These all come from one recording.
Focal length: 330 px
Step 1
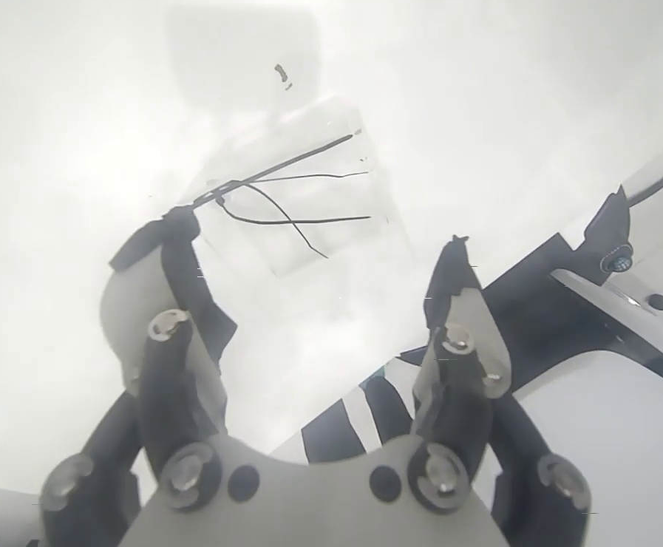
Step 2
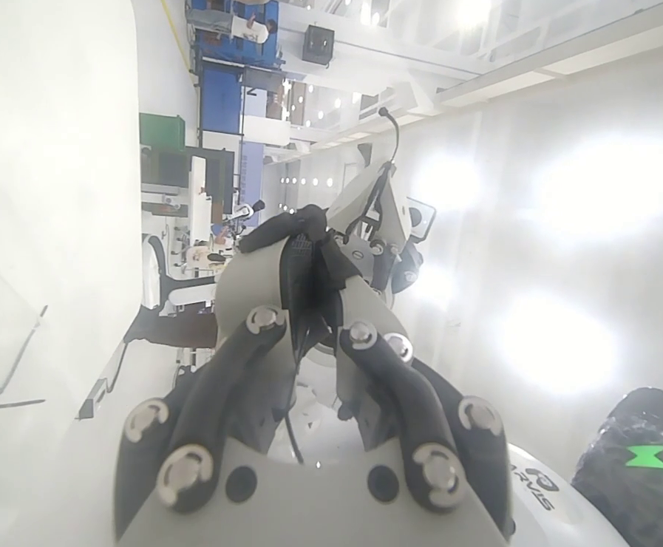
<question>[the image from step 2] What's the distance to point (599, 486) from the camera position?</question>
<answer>~51.0 centimeters.</answer>
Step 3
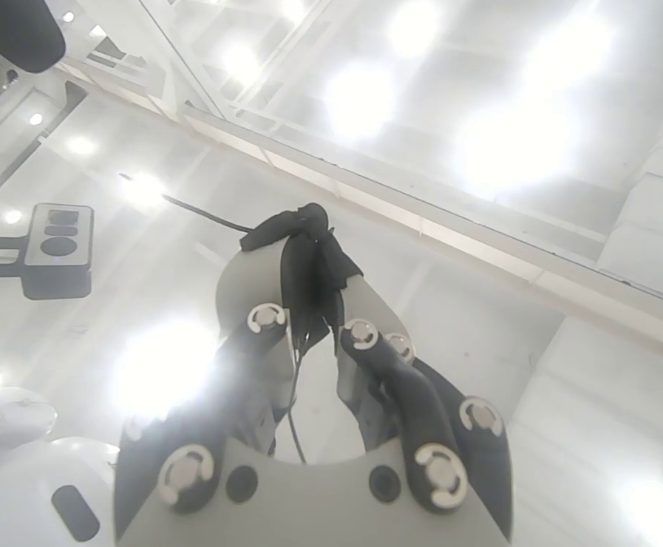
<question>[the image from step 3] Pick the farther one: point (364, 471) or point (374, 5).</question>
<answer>Point (374, 5).</answer>
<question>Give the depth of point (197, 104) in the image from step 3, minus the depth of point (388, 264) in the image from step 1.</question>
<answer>449.3 centimeters.</answer>
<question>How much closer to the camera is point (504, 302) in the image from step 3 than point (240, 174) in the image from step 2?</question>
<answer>91.1 centimeters.</answer>
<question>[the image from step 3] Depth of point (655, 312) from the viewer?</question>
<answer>~397.2 centimeters.</answer>
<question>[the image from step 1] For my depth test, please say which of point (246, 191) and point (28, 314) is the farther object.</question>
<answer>Point (28, 314).</answer>
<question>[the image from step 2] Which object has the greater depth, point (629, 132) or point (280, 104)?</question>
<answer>Point (280, 104).</answer>
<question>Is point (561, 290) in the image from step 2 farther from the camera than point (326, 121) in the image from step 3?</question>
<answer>Nope.</answer>
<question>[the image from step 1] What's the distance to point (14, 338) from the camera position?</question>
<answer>~23.2 centimeters.</answer>
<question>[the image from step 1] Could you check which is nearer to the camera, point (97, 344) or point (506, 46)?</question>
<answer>Point (506, 46).</answer>
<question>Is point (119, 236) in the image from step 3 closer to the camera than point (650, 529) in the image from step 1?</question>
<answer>Nope.</answer>
